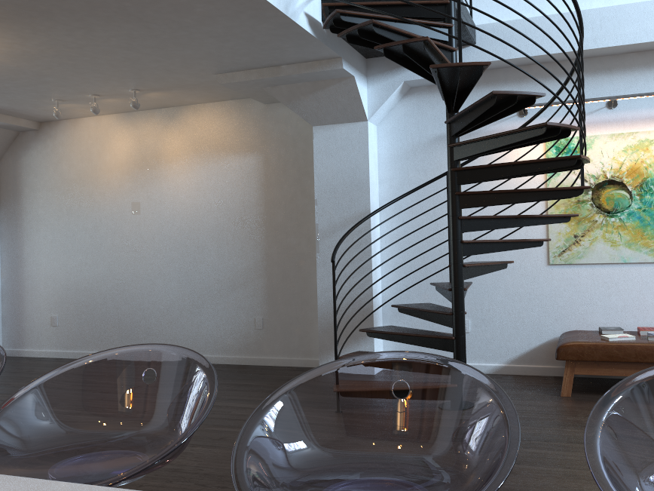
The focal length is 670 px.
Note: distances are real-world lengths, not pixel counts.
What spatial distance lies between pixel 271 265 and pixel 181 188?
1.46m

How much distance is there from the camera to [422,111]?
22.3 ft

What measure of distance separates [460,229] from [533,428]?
1.55 m

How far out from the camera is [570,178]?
6.26 metres

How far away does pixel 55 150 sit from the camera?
853 cm

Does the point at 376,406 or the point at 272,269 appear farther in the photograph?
the point at 272,269

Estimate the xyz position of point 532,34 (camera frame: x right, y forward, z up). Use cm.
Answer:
(190, 611, 195)

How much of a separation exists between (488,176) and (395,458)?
390 cm

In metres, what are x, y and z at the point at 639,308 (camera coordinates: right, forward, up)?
(2.86, 6.05, -0.57)

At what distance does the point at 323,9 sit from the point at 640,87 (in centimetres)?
304

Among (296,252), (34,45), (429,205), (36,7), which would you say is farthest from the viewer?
(296,252)

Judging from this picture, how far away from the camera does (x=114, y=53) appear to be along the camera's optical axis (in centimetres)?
578

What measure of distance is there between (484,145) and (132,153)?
15.7 ft

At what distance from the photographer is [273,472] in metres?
1.28

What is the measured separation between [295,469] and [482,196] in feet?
13.4

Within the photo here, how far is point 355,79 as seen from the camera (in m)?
6.36

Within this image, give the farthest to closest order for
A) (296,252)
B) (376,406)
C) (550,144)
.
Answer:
(296,252) > (550,144) > (376,406)

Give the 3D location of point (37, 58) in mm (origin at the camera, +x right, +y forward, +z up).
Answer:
(-2520, 5863, 1627)

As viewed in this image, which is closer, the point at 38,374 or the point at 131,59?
the point at 131,59

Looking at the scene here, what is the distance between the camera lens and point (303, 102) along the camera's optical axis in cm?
672

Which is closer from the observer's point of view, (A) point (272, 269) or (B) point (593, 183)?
(B) point (593, 183)

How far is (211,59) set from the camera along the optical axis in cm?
600

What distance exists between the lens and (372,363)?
145cm
